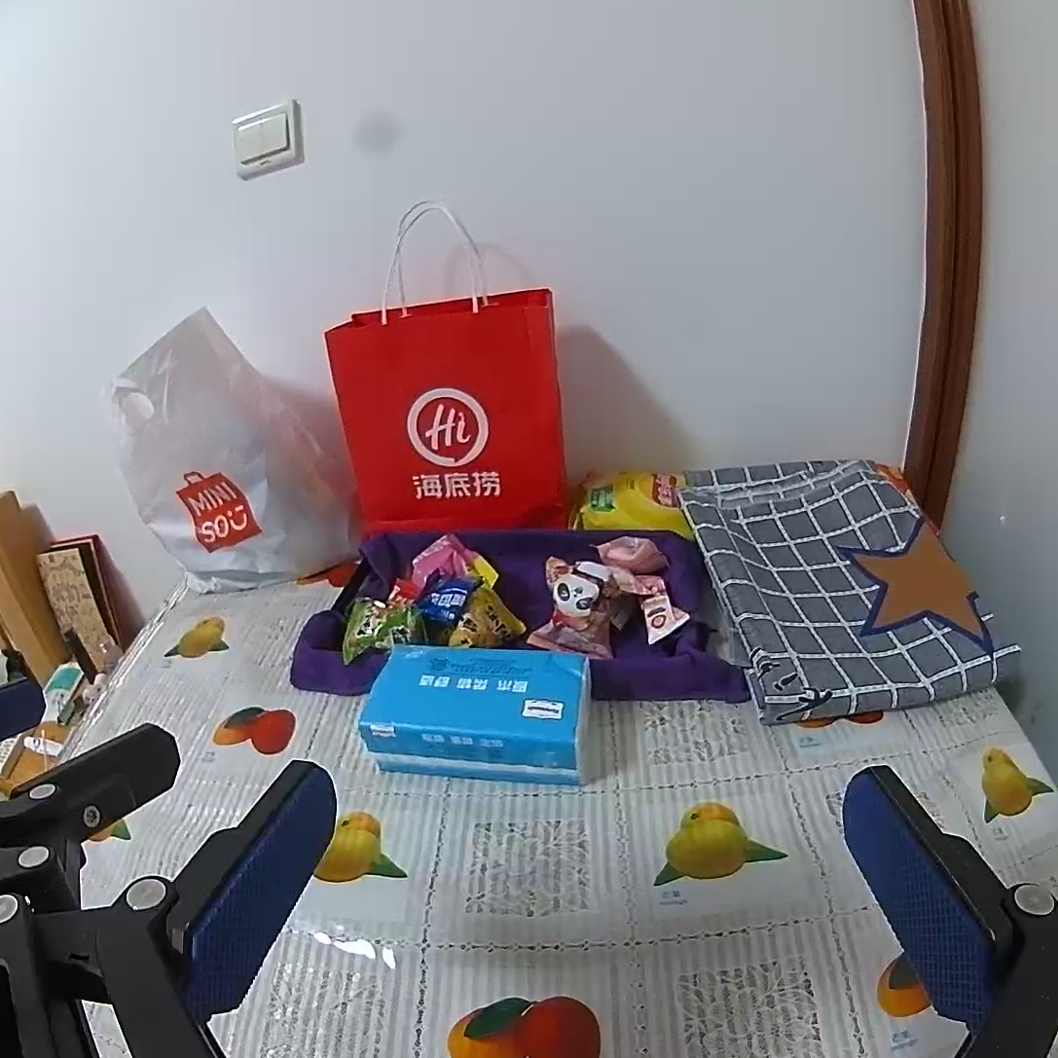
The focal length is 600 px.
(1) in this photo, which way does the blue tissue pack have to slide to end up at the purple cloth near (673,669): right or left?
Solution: right
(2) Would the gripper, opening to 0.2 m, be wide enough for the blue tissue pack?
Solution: yes
